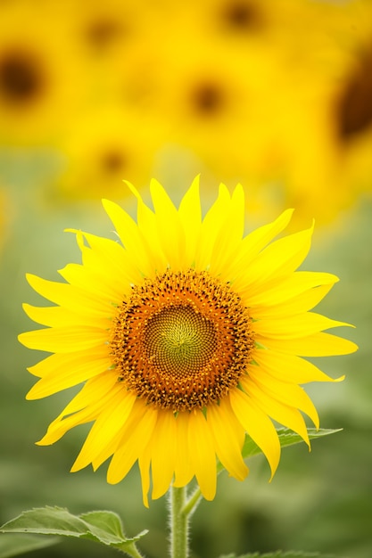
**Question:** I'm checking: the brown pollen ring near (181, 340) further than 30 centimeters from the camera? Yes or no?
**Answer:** Yes.

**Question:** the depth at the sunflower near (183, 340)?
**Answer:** About 59.8 centimeters.

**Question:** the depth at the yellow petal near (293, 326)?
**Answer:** About 56.9 centimeters.

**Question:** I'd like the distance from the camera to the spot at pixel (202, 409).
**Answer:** About 59.2 centimeters.

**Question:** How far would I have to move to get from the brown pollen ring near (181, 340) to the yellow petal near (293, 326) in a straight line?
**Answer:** About 6.1 centimeters.

